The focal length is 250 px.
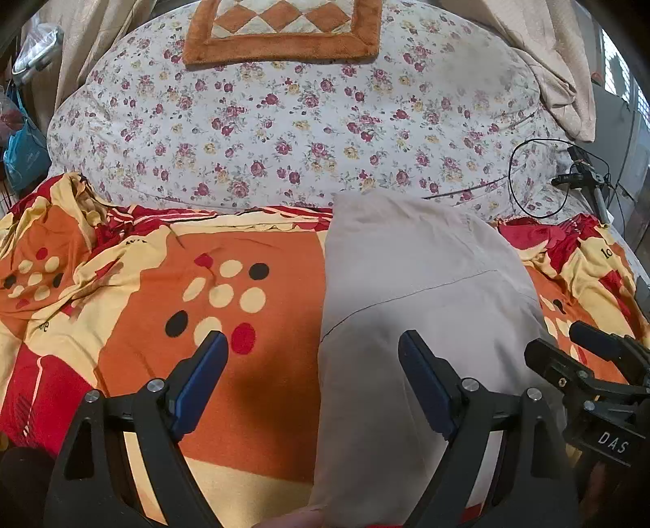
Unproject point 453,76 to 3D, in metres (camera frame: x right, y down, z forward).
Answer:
(0.304, -0.413, 0.362)

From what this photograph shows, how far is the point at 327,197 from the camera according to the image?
430 millimetres

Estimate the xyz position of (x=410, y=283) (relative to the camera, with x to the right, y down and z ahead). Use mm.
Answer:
(76, 14, 188)

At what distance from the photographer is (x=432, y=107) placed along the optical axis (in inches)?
16.03

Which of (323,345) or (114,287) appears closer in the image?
(323,345)

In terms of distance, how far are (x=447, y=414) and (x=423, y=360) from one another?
28mm

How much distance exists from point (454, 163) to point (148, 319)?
1.849ft

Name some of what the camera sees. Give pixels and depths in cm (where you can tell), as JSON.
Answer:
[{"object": "beige garment", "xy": [410, 293], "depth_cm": 18.1}, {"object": "orange checkered mat", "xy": [284, 29]}, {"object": "floral quilt", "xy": [293, 130], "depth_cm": 40.3}]

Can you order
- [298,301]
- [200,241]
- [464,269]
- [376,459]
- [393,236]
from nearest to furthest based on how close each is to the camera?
[376,459]
[464,269]
[393,236]
[298,301]
[200,241]

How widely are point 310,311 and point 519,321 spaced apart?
0.654 feet

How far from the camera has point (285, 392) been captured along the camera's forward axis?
0.18m

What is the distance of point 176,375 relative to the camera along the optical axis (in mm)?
74

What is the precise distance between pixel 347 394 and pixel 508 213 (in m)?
0.56

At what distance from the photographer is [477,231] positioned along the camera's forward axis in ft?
0.76

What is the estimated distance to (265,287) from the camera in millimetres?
275

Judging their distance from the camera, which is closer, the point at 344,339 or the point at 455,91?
the point at 344,339

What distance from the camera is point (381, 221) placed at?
0.828ft

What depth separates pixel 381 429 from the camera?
0.11 metres
